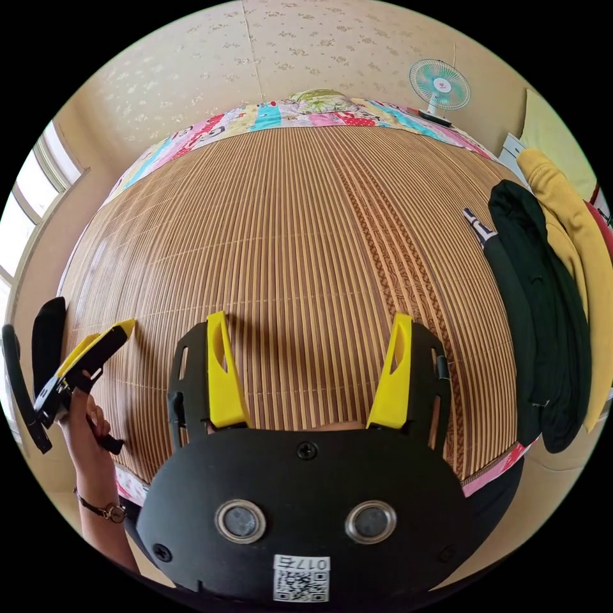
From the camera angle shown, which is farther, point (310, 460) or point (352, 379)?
point (352, 379)

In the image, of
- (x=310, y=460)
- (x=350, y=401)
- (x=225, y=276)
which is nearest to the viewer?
(x=310, y=460)

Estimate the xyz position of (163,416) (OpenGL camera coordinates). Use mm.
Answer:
(-122, -88, -107)

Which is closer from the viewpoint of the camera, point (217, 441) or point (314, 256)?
point (217, 441)

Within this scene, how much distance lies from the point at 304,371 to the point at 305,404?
0.074ft

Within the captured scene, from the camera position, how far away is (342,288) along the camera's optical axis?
140 millimetres

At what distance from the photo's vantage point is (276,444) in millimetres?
45

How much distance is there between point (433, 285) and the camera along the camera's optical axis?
13.8 centimetres

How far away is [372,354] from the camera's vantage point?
120 mm

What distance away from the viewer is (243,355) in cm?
12.4

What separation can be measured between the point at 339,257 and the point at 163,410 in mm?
205

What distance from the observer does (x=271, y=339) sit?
0.419 feet

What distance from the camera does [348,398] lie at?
4.37 inches

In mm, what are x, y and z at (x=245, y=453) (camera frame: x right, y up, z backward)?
(-19, -42, -42)

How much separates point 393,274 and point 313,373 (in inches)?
4.15

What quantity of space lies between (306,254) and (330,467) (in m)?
0.149

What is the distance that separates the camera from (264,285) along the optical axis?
0.144 meters
